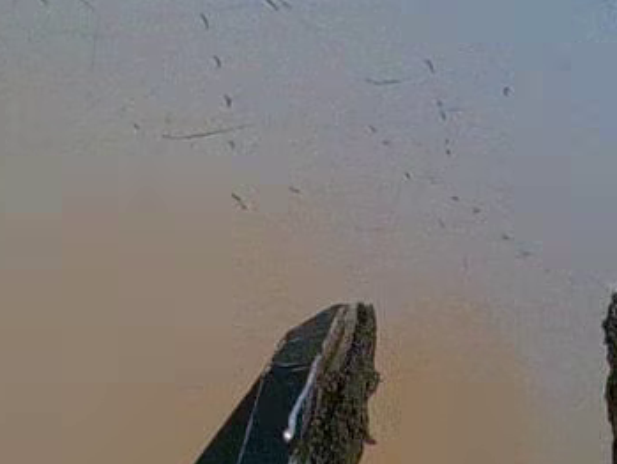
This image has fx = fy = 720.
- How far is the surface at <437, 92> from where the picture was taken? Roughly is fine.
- 20 cm
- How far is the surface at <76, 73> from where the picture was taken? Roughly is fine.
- 23 cm
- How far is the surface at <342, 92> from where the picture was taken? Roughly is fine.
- 21 cm
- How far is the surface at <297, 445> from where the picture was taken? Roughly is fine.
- 8 cm
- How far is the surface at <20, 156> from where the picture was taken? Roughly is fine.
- 27 cm
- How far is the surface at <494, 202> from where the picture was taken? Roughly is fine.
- 22 cm
